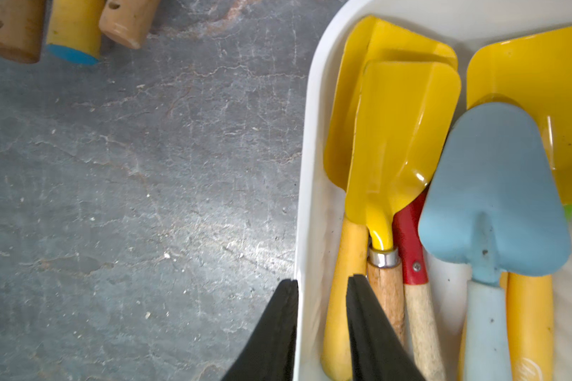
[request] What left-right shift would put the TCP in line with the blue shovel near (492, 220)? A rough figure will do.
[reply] Probably 10 cm to the right.
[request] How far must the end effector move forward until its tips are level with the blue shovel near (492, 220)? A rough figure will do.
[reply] 5 cm forward.
